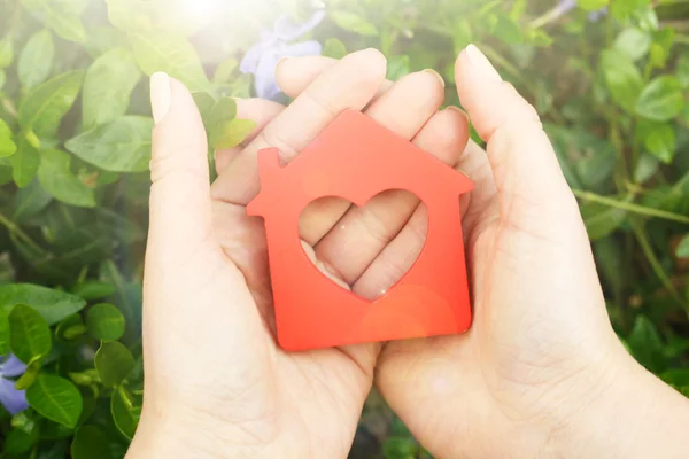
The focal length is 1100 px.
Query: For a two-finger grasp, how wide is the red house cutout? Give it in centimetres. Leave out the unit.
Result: 8.8
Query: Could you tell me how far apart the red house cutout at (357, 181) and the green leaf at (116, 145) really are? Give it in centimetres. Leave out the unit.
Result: 9.9
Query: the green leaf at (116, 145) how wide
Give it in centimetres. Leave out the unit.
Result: 1.9
